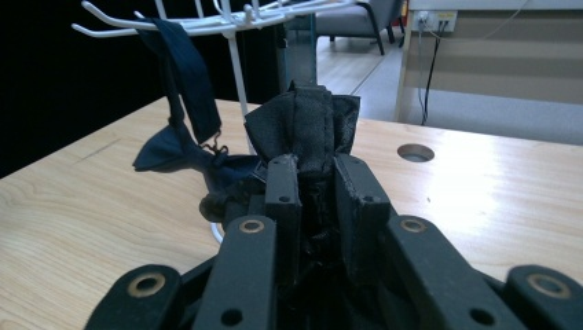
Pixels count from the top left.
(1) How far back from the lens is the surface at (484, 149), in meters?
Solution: 0.42 m
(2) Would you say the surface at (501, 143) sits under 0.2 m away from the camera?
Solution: No
